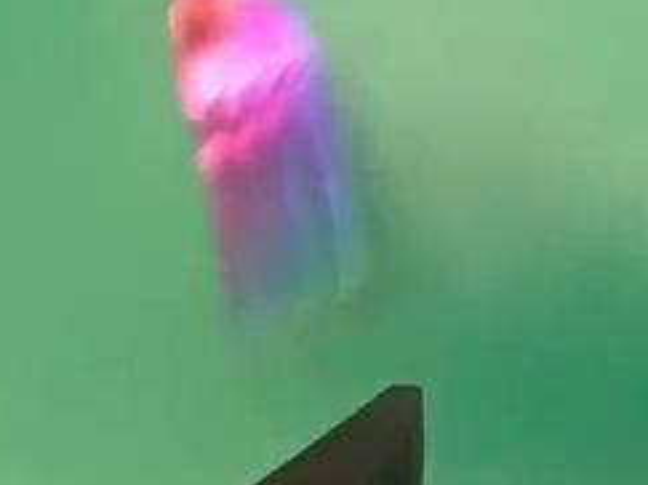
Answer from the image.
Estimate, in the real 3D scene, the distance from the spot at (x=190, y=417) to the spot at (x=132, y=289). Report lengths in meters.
0.026 m

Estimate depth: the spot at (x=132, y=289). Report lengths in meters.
0.170 m, roughly.

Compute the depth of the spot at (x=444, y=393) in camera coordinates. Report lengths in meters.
Its depth is about 0.154 m.

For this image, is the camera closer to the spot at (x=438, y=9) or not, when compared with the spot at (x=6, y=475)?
yes

